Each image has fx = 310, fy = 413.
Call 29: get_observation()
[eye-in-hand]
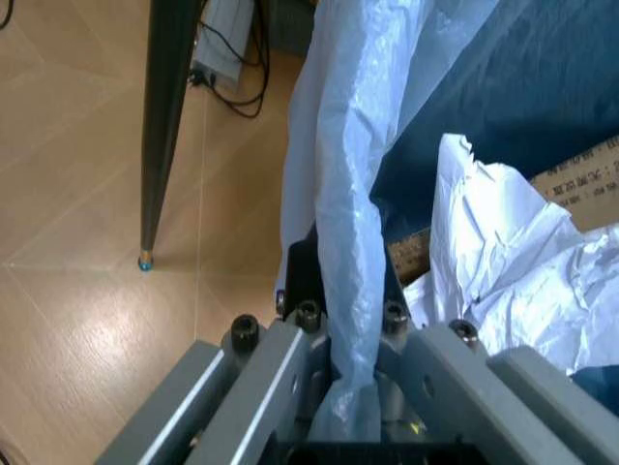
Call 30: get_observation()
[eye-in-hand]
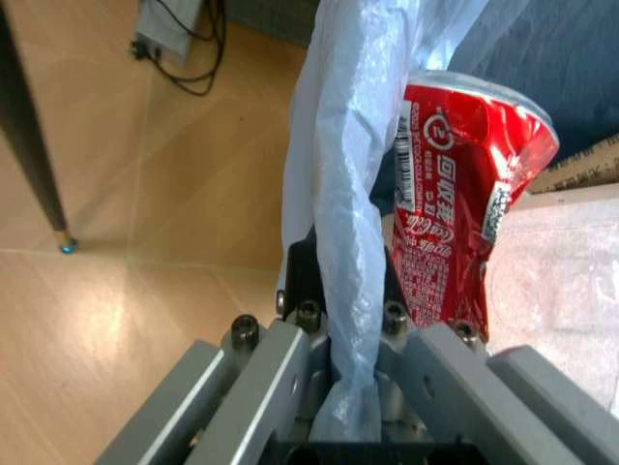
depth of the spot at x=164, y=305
75.7 cm
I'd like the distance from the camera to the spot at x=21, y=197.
69.6 cm
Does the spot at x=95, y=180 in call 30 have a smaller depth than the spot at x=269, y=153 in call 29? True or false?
True
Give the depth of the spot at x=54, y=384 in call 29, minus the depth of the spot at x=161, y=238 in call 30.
-14.9 cm
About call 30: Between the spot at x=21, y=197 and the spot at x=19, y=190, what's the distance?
1.3 cm
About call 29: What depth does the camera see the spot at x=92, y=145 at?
76.5 cm
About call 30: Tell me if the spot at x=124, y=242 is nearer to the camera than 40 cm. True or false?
False
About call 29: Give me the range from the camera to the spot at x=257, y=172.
92.3 cm
